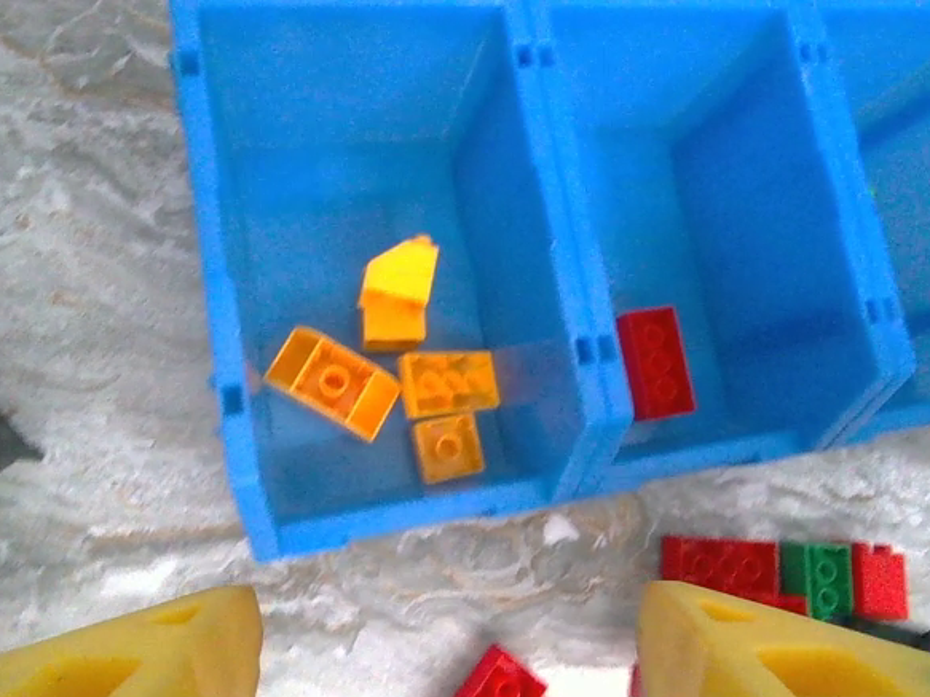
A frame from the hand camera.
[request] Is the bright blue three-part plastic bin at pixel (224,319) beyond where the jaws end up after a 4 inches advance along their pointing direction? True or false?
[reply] true
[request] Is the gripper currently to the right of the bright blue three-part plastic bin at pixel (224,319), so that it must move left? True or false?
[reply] true
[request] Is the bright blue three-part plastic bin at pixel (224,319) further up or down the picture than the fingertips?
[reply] up
